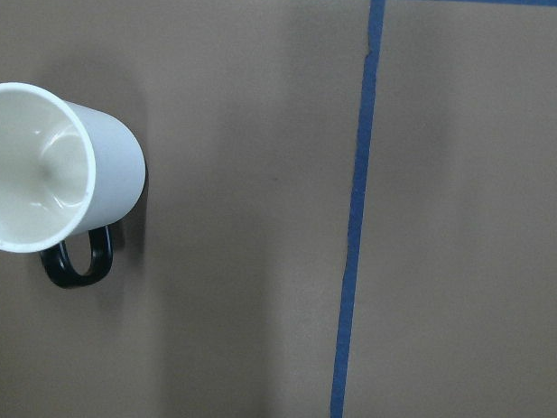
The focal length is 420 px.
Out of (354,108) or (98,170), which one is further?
(354,108)

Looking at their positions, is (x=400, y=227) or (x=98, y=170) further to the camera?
(x=400, y=227)

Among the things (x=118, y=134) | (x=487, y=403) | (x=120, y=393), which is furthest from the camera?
(x=120, y=393)

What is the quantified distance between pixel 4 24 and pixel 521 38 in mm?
374

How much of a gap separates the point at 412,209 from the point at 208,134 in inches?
6.28

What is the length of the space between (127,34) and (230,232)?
0.16 metres

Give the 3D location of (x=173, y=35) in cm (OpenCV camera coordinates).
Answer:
(-7.6, -12.6, 30.2)

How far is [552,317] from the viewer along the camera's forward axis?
0.31m

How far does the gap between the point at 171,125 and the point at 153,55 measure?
0.173ft

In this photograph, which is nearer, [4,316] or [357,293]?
[357,293]

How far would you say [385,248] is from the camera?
0.31 meters

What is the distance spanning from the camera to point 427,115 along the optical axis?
29.5 centimetres

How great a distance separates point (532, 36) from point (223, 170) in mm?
234

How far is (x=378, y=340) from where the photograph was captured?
1.046 ft

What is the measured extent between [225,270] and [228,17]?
0.19m

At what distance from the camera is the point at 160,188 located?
0.32 meters

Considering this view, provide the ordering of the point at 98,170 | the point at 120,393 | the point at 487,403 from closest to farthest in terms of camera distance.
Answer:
the point at 98,170 < the point at 487,403 < the point at 120,393

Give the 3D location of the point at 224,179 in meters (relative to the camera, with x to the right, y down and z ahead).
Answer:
(-0.041, -0.022, 0.312)

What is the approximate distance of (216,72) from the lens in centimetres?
30.3

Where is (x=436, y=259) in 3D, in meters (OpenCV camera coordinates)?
(0.116, 0.037, 0.308)

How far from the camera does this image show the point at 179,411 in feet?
1.11

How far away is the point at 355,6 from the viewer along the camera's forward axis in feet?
0.95

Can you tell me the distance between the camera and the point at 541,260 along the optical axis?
0.30 meters
